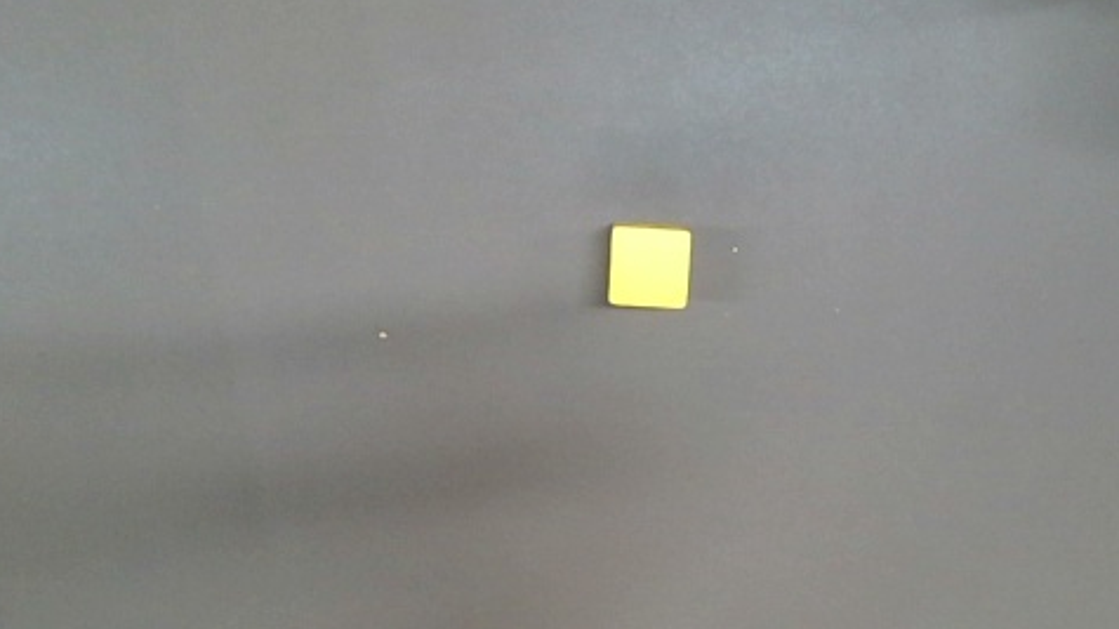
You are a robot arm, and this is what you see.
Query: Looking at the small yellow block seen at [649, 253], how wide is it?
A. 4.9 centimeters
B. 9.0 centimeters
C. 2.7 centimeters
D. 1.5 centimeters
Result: A
